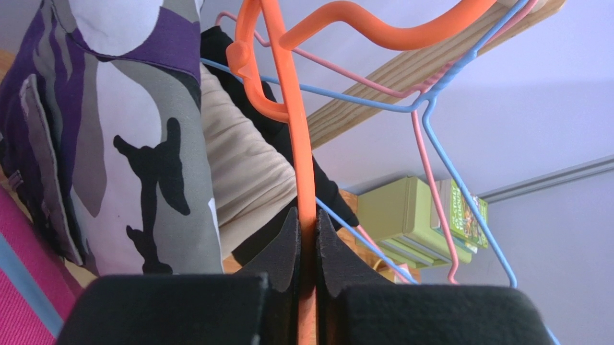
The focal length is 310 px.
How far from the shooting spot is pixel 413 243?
0.792 meters

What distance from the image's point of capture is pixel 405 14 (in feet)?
1.417

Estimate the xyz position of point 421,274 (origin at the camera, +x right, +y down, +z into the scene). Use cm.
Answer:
(35.7, 32.1, 100.1)

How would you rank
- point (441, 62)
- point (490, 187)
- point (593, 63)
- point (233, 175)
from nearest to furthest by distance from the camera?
point (233, 175) < point (441, 62) < point (593, 63) < point (490, 187)

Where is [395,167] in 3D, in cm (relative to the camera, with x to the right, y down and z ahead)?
(21.7, -2.1, 80.0)

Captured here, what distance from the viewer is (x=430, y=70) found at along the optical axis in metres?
0.337

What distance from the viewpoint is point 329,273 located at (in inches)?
3.04

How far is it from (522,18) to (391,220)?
574 millimetres

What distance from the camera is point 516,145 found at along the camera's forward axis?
712mm

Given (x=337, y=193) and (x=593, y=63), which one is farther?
(x=593, y=63)

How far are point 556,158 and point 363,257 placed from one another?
538mm

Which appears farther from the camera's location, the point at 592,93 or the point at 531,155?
the point at 531,155

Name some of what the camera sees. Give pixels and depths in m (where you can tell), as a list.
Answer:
- magenta trousers (17, 294): 0.147 m
- camouflage trousers (122, 143)
- orange hanger (295, 143)

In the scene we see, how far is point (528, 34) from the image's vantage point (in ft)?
1.496

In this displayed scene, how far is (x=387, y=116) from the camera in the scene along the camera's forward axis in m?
0.622

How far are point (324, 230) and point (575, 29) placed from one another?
21.97 inches

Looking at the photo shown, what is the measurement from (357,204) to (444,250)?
0.259 m

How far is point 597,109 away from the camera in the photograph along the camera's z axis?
599mm
